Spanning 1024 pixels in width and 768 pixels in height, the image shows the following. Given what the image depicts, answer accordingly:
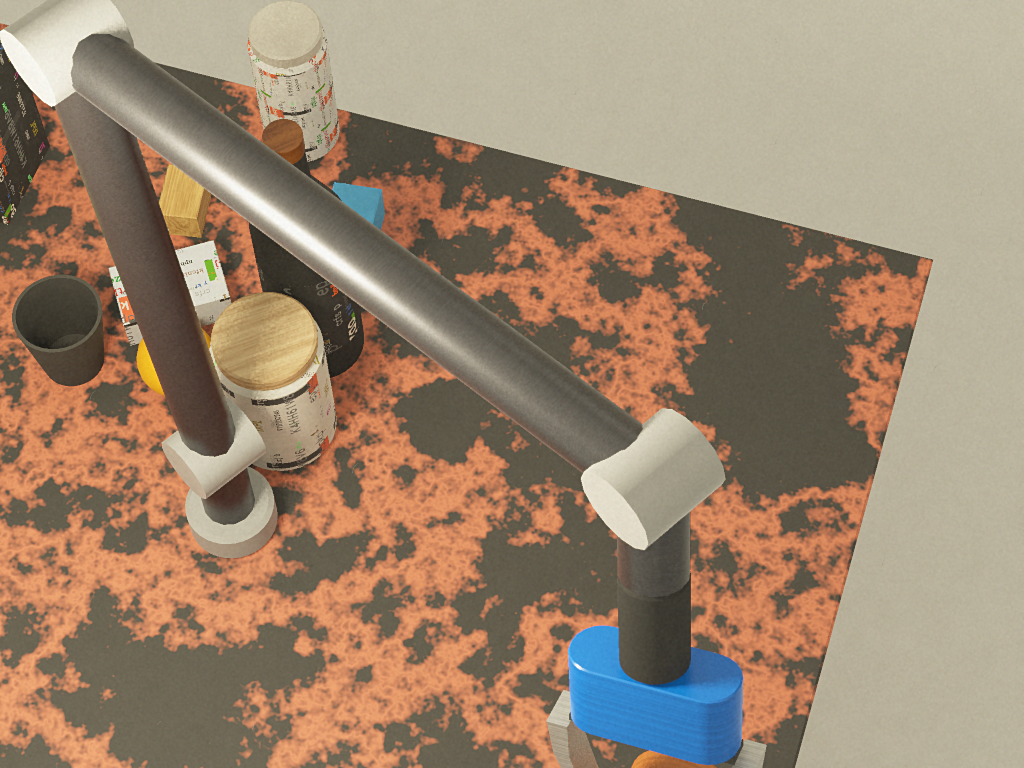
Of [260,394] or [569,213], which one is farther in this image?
[569,213]

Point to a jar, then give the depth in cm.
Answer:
[276,376], 181.6 cm

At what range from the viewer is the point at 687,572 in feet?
4.405

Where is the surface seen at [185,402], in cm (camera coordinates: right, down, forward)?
(-23.6, 1.3, 171.8)

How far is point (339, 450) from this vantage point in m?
1.952

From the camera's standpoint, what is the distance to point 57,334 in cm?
199.8

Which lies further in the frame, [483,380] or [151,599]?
[151,599]

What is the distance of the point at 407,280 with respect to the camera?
1.336m

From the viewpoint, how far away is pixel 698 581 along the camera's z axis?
6.201ft

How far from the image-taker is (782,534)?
190.9 centimetres

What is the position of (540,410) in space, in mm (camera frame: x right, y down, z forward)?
(16, 15, 1310)

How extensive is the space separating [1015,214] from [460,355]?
1767mm

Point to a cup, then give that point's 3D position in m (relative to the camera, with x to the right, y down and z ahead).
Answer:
(62,328), at (-0.377, -0.047, 1.996)

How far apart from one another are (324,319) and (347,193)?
16.4cm

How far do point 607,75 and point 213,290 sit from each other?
118.7cm

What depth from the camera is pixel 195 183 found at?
2.042 m

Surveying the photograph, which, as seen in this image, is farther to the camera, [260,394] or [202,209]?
[202,209]

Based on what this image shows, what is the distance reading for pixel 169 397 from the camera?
1721mm

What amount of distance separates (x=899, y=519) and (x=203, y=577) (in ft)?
3.622
